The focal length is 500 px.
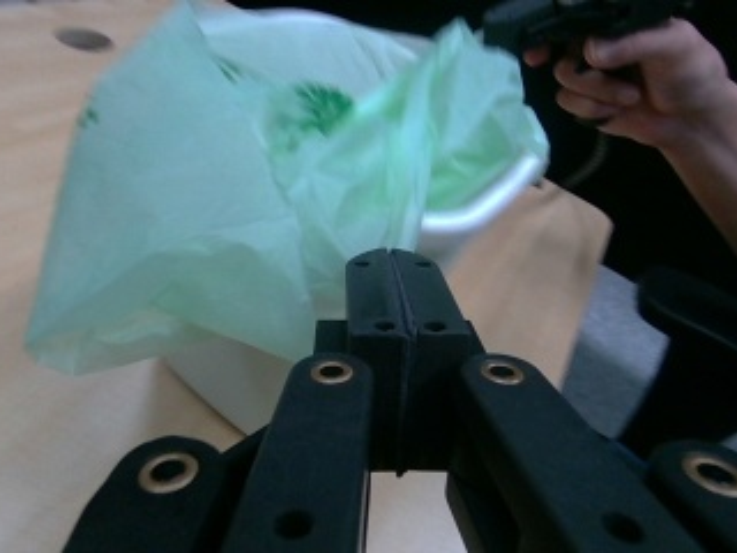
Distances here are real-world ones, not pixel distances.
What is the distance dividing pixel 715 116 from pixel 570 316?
166 mm

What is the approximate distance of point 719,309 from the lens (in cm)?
44.2

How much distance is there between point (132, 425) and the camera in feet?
0.738

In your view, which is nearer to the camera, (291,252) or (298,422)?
(298,422)

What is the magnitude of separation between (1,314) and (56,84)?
24.7 centimetres

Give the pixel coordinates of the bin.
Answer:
(480, 206)

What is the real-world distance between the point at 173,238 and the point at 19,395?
17.2cm

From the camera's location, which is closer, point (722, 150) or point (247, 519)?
point (247, 519)

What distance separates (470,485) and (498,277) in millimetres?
338

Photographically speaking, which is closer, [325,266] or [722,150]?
[325,266]

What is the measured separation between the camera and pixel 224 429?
0.238 metres

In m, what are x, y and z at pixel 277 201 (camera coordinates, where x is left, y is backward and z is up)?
(0.021, -0.114, 0.017)

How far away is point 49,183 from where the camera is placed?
0.314m

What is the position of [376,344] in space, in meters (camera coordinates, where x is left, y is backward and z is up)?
(-0.001, -0.079, -0.011)

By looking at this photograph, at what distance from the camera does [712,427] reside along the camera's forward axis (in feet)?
1.507

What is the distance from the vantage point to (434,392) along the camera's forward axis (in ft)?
0.263

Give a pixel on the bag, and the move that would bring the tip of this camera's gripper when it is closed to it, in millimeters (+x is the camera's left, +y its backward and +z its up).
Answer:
(176, 208), offset (46, 4, 23)

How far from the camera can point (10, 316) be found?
241 millimetres

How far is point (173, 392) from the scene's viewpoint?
242 millimetres
